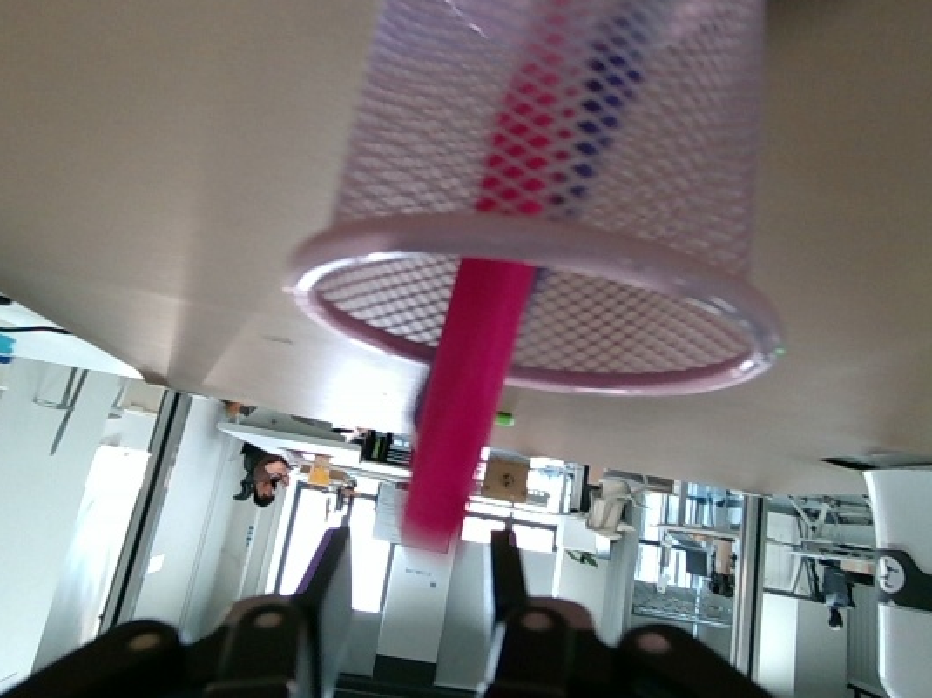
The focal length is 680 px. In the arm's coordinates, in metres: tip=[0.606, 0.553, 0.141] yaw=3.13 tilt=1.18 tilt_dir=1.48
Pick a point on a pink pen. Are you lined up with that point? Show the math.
Pink pen: pixel (472, 375)
Spot straight below the gripper: (509, 81)
Offset right in the image ≈ 0.005 m (as if seen from straight overhead; perspective puts the point's pixel left of the landing spot)
Offset up in the image ≈ 0.054 m (as if seen from straight overhead; perspective puts the point's pixel below the landing spot)
Image right, in the arm's axes = (cos(yaw), sin(yaw)) = (cos(3.13), sin(3.13)) = (-1.000, 0.012)
Image up, in the arm's axes = (-sin(yaw), cos(yaw)) = (-0.012, -1.000)
Move = offset right × image right + offset up × image up = 0.005 × (-1.000, 0.012) + 0.054 × (-0.012, -1.000) = (-0.006, -0.054) m
Target = tip + move = (0.606, 0.553) + (-0.006, -0.054) = (0.600, 0.499) m
Length of the move = √((-0.006)² + (-0.054)²) = 0.054 m
Lined up (within 0.02 m)? 0.054 ≥ 0.02, so no
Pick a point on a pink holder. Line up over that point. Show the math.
Pink holder: pixel (549, 166)
Spot straight below the gripper: (509, 81)
Offset right in the image ≈ 0.012 m
Offset up in the image ≈ 0.086 m (as if seen from straight overhead; perspective puts the point's pixel below the landing spot)
Image right, in the arm's axes = (cos(yaw), sin(yaw)) = (cos(3.13), sin(3.13)) = (-1.000, 0.012)
Image up, in the arm's axes = (-sin(yaw), cos(yaw)) = (-0.012, -1.000)
Move = offset right × image right + offset up × image up = 0.012 × (-1.000, 0.012) + 0.086 × (-0.012, -1.000) = (-0.013, -0.086) m
Target = tip + move = (0.606, 0.553) + (-0.013, -0.086) = (0.593, 0.467) m
Length of the move = √((-0.013)² + (-0.086)²) = 0.087 m
Lined up to begin with (within 0.02 m)? 0.087 ≥ 0.02, so no
